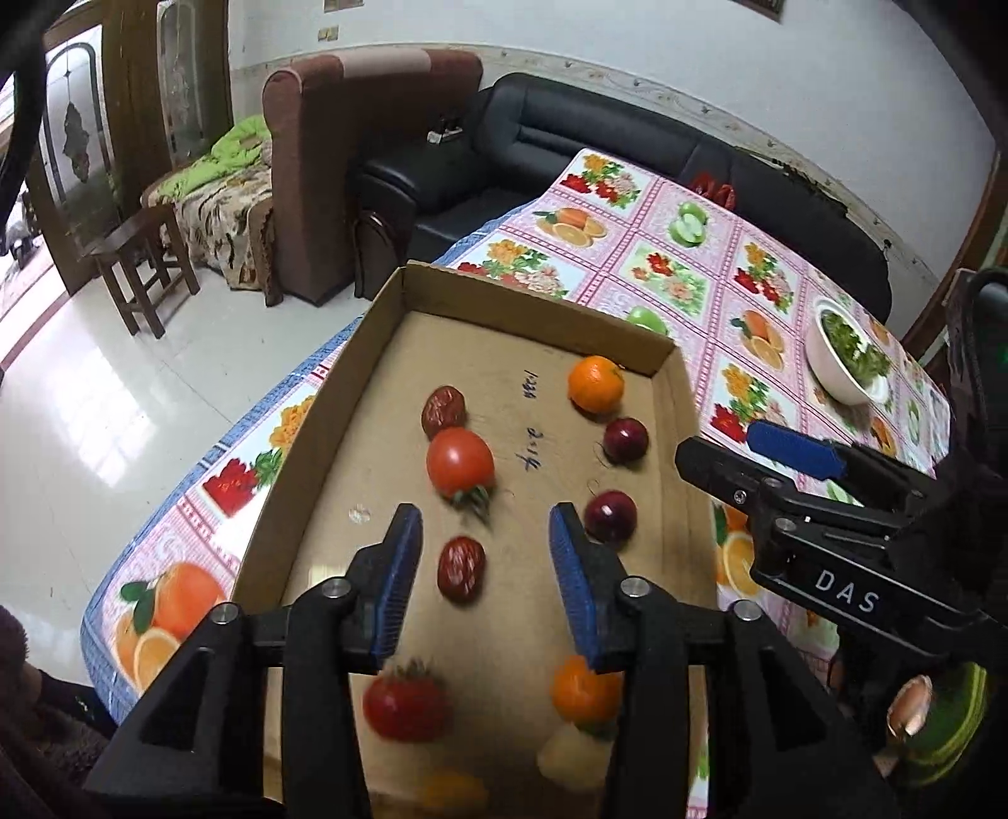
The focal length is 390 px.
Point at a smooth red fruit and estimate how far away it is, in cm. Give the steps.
Location: (624, 441)
Opposite edges: (621, 417), (630, 462)
Size in the image = sqrt((630 - 621)^2 + (462 - 417)^2) = 46 px
Actual size ≈ 2.7 cm
Distance from the camera = focal length * actual size / size in the image = 390 * 2.7 / 46 = 22.9 cm
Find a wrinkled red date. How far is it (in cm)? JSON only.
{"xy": [463, 558], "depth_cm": 16.0}
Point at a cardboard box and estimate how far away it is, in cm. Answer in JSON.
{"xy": [509, 348], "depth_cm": 26.2}
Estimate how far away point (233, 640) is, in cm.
5.6
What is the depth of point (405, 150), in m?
1.096
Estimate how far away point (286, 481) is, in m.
0.154
